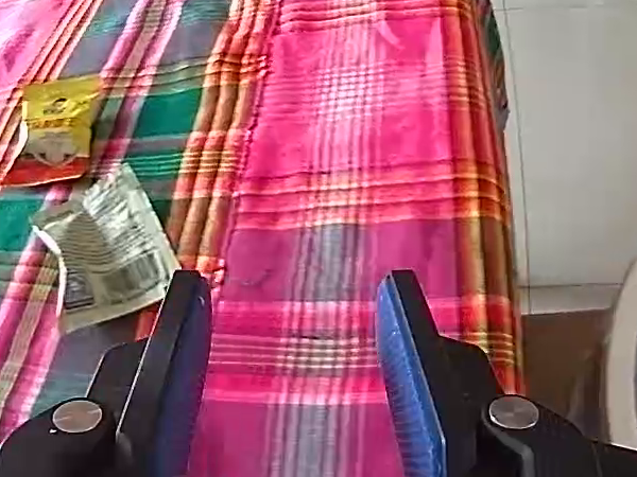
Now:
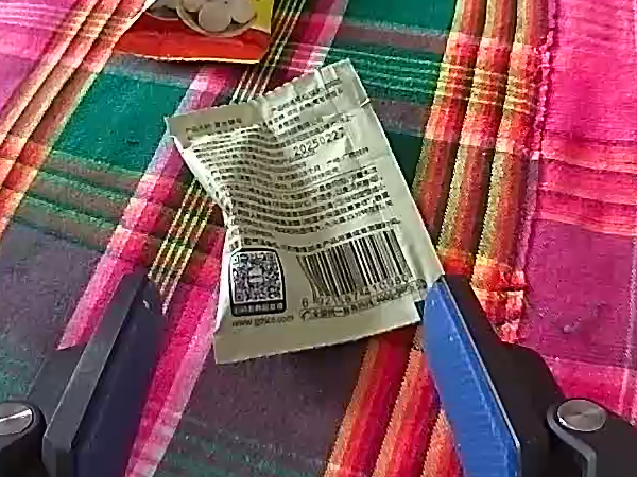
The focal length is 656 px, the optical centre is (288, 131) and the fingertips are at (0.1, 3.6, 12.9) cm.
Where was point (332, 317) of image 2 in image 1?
[120, 303]
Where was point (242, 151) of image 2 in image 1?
[71, 226]
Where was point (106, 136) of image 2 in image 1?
[1, 235]
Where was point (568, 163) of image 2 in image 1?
[255, 194]
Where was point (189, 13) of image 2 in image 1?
[40, 154]
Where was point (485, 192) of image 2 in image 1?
[205, 221]
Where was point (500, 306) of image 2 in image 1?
[210, 280]
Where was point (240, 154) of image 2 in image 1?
[70, 228]
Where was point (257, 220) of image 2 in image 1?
[79, 261]
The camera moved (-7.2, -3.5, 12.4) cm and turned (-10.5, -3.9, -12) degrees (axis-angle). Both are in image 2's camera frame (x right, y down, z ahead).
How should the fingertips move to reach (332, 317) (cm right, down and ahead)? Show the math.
Match in image 1: (120, 303)
Lens distortion: too large to triangulate
Depth ~ 15.2 cm
Right of the camera ~ 1.1 cm
Down from the camera ~ 4.5 cm
Offset = (right, down, depth) - fingertips = (1.1, 4.5, 15.2) - (0.1, 3.6, 12.9) = (1.0, 0.9, 2.3) cm
Between the fingers? no
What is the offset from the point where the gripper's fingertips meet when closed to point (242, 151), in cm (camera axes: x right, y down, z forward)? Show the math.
Match in image 1: (71, 226)
Lens distortion: too large to triangulate
Depth ~ 18.0 cm
Right of the camera = (x - centre x) * depth / focal length = (242 - 288) * 18.0 / 656 = -1.3 cm
Down from the camera = (y - centre y) * depth / focal length = (151 - 131) * 18.0 / 656 = 0.5 cm
Offset = (right, down, depth) - fingertips = (-1.3, 0.5, 18.0) - (0.1, 3.6, 12.9) = (-1.4, -3.1, 5.1) cm
Between the fingers? no
